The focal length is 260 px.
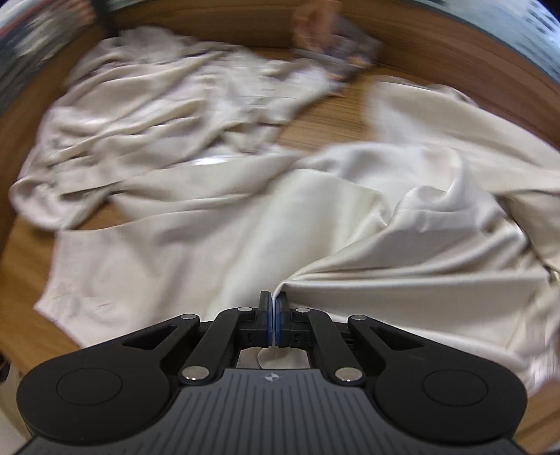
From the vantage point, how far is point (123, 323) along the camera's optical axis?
21.0 centimetres

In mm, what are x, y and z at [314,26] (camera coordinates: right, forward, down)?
(56, 283, -300)

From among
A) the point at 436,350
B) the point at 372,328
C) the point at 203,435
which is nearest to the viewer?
the point at 203,435

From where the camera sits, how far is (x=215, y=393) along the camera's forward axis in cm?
5.1

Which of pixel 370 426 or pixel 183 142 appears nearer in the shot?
pixel 370 426

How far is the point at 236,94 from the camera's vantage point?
29.9 cm

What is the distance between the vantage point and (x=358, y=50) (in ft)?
1.067

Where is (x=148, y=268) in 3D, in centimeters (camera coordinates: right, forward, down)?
(-11.9, 22.1, 3.1)

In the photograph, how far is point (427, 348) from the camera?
6.4 centimetres

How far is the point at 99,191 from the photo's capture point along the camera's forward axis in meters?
0.251

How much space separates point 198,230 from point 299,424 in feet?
0.668

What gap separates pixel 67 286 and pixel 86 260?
40mm

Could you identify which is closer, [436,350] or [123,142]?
[436,350]

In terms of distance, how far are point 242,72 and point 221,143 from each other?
0.148 meters

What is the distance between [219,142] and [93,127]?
0.186 meters

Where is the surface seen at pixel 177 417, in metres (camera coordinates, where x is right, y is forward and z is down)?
(-0.021, 0.042, 0.038)

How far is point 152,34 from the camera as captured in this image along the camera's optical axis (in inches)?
13.54

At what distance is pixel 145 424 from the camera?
38 mm

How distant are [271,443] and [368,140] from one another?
1.009ft

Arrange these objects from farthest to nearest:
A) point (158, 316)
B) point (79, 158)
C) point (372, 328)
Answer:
point (79, 158)
point (158, 316)
point (372, 328)

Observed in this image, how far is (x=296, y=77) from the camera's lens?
1.042ft

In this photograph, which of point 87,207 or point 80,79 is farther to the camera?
point 80,79

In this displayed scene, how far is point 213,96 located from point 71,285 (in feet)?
0.928
